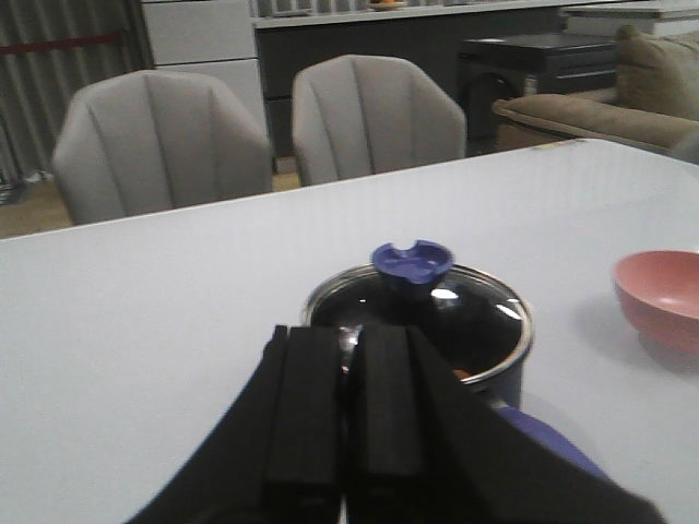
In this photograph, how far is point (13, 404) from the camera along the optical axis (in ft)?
1.551

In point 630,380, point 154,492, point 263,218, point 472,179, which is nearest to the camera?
point 154,492

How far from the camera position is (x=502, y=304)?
0.410 metres

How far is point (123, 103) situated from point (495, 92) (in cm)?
154.7

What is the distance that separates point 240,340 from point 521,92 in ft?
6.258

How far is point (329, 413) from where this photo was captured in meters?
0.088

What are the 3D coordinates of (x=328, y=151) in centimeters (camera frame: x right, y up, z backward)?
(-5.8, 22.7, -140.2)

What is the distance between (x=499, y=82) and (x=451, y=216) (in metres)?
1.636

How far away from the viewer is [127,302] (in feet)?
2.051

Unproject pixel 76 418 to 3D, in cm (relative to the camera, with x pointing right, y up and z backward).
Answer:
(-22.9, -15.2, -45.3)

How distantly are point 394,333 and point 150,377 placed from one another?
1.461ft

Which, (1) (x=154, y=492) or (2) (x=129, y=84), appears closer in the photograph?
(1) (x=154, y=492)

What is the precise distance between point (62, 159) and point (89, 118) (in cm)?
12.9

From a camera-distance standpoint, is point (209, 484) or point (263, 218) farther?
point (263, 218)

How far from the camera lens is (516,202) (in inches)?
33.55

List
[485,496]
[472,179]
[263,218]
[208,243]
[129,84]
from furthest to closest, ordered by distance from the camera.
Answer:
[129,84] > [472,179] > [263,218] > [208,243] > [485,496]

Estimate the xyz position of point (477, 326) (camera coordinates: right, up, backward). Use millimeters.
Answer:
(91, -64, -382)

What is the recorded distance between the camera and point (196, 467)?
7.2 cm

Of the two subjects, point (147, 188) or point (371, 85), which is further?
point (371, 85)

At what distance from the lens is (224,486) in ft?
0.225

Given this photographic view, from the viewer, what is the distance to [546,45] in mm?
2097

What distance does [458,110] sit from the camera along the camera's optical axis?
1428 mm

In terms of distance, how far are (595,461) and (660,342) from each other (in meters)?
0.136
